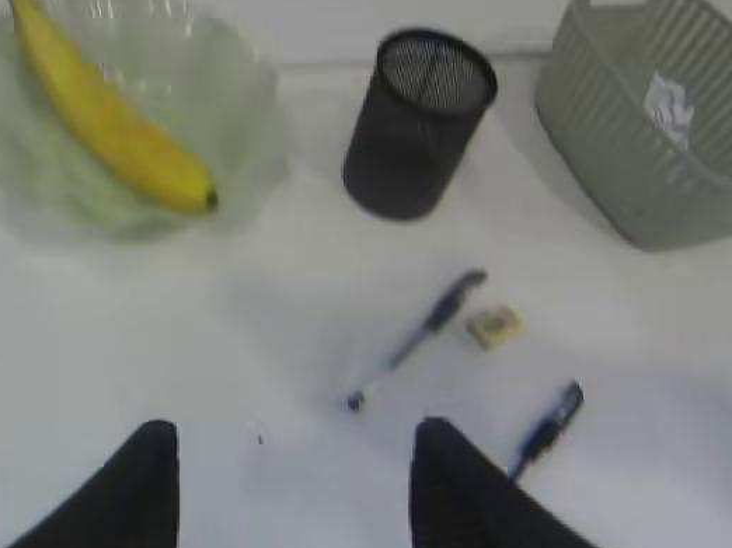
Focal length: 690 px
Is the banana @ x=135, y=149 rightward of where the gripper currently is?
No.

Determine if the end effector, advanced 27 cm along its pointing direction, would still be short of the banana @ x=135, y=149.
Yes.

